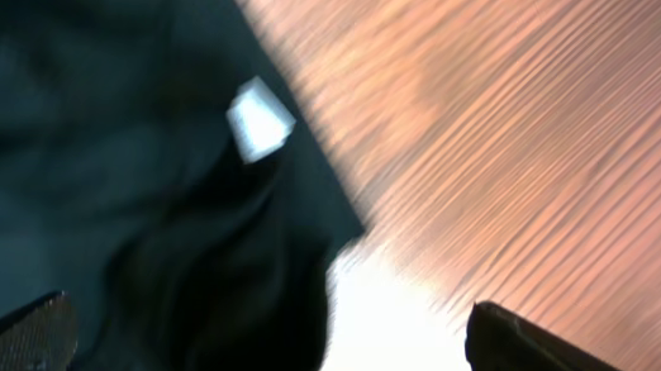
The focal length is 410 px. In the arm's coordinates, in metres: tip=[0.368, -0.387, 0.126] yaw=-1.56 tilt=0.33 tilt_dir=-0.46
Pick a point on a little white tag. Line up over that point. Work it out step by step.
Little white tag: pixel (261, 119)
Where the gripper would land: (235, 196)
Error right in the image ≈ 0.013 m
Error up in the image ≈ 0.041 m
Image right, in the arm's axes = (cos(yaw), sin(yaw)) = (cos(-1.56), sin(-1.56)) = (0.011, -1.000)
Image up, in the arm's axes = (-sin(yaw), cos(yaw)) = (1.000, 0.011)
Move = error right × image right + error up × image up = 0.013 × (0.011, -1.000) + 0.041 × (1.000, 0.011) = (0.041, -0.013) m
Goal = tip + move = (0.368, -0.387) + (0.041, -0.013) = (0.409, -0.400) m
Length of the move = √(0.041² + (-0.013)²) = 0.043 m
Lined up before the move (within 0.02 m)? 0.043 ≥ 0.02, so no
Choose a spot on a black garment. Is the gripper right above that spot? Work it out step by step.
Black garment: pixel (66, 53)
Where the gripper would land: (235, 196)
Error right in the image ≈ -0.081 m
Error up in the image ≈ 0.072 m
Image right, in the arm's axes = (cos(yaw), sin(yaw)) = (cos(-1.56), sin(-1.56)) = (0.011, -1.000)
Image up, in the arm's axes = (-sin(yaw), cos(yaw)) = (1.000, 0.011)
Move = error right × image right + error up × image up = -0.081 × (0.011, -1.000) + 0.072 × (1.000, 0.011) = (0.071, 0.082) m
Goal = tip + move = (0.368, -0.387) + (0.071, 0.082) = (0.439, -0.305) m
Length of the move = √(0.071² + 0.082²) = 0.108 m
Lined up (within 0.02 m)? 0.108 ≥ 0.02, so no
